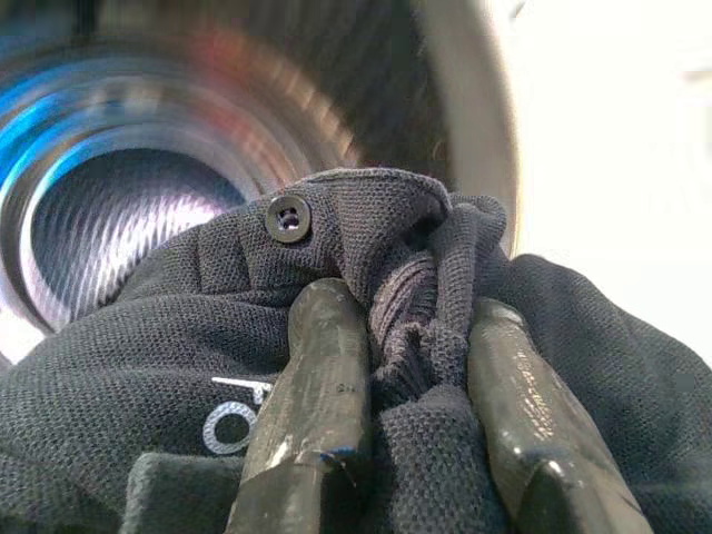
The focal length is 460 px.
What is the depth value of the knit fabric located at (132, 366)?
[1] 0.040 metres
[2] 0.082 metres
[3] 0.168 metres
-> [2]
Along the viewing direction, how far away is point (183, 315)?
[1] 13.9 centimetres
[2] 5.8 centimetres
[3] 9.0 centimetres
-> [3]
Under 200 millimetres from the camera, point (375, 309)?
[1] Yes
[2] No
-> [1]
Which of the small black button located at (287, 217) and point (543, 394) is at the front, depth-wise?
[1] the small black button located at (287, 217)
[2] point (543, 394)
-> [2]
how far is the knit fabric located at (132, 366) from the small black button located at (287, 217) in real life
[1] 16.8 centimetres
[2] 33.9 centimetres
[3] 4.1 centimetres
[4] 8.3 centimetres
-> [3]
